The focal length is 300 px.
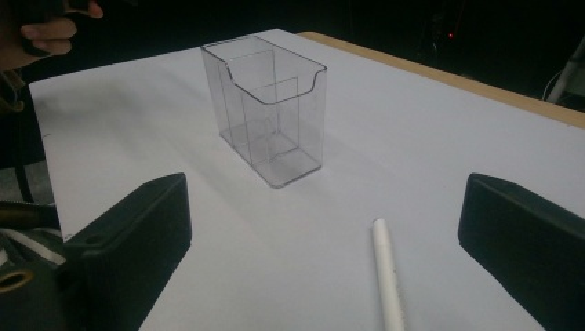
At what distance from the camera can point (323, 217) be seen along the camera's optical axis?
25.0cm

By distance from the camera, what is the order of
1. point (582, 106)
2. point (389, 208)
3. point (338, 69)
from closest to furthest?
1. point (389, 208)
2. point (338, 69)
3. point (582, 106)

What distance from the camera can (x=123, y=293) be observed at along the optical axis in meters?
0.060

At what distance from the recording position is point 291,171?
0.282m

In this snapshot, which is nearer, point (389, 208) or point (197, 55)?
point (389, 208)

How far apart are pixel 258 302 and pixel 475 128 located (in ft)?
1.029

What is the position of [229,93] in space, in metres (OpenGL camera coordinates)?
(-0.056, 0.067, -0.272)

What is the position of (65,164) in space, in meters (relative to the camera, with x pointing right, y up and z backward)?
(-0.238, 0.002, -0.313)

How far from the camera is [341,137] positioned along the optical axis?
346mm

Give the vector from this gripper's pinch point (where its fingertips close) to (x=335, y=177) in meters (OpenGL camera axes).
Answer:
(0.034, -0.002, -0.178)

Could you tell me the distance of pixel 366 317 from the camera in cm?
18.3

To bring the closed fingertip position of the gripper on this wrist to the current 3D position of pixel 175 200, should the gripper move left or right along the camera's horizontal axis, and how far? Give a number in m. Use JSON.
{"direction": "left", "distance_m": 0.041}

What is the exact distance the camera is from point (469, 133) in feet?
1.126

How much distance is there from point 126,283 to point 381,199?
23.3 cm

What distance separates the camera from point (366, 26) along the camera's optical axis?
1.609 metres

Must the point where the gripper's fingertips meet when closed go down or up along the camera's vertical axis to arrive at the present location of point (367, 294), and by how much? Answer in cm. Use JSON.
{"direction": "down", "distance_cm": 7.6}

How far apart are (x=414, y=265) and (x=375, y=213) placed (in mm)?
54

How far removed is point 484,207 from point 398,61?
576mm

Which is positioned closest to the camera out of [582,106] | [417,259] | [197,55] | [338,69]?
[417,259]

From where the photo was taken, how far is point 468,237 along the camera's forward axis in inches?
3.43

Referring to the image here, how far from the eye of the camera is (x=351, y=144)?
13.19 inches

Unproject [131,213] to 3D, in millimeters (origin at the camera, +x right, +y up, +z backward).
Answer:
(-36, -11, -67)

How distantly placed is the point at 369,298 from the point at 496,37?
2.058 meters

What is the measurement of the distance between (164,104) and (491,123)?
43.0 cm

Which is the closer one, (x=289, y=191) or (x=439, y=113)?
(x=289, y=191)

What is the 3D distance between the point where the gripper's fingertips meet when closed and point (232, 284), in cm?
12.7

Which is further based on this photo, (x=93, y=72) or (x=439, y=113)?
(x=93, y=72)
